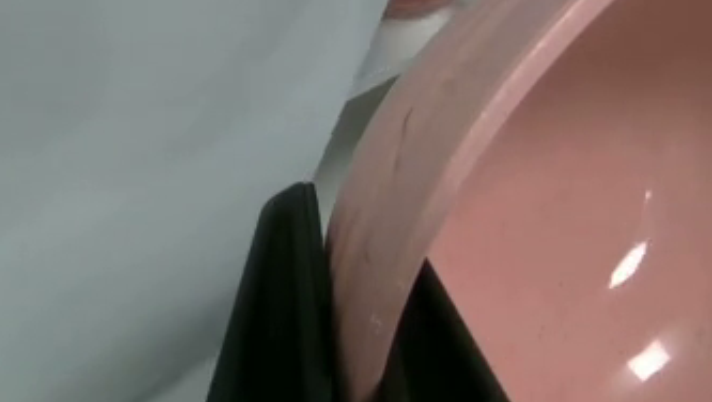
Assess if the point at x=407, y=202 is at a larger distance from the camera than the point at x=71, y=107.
No.
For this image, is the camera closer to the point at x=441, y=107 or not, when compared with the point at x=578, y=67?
Yes.
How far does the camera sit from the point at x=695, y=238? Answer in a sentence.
The distance between the lens and the point at x=695, y=238 is 0.169 m.
